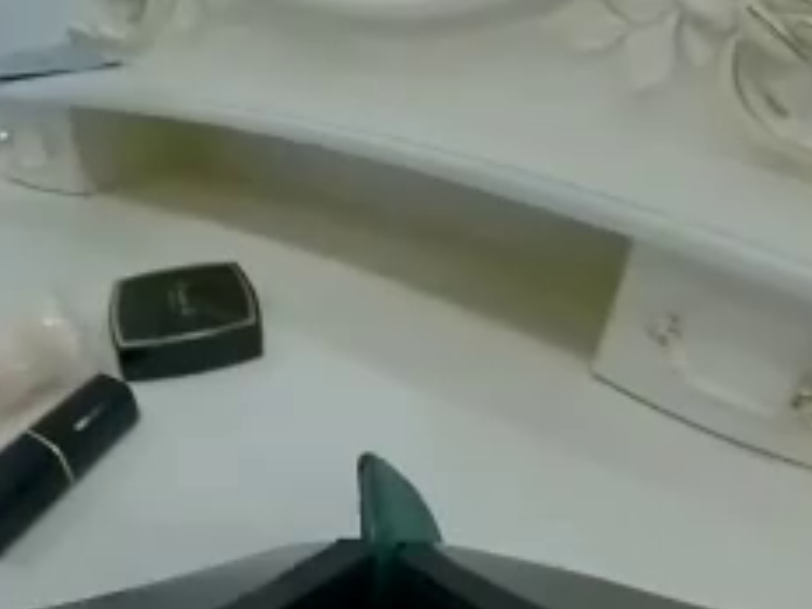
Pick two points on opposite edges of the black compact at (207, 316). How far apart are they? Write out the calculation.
Actual span ≈ 6.8 cm
Endpoints: (110, 333), (262, 308)
Span in the image = √((262 − 110)² + (333 − 308)²) = 154 px
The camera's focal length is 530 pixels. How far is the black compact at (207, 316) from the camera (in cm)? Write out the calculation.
Distance = focal length × actual span / span in the image = 530 × 6.8 / 154 = 23.4 cm
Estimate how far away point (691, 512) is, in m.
0.173
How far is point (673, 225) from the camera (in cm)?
18.0
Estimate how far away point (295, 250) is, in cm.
33.1
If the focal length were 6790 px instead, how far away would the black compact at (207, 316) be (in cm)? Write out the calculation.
Distance = focal length × actual span / span in the image = 6790 × 6.8 / 154 = 299.8 cm
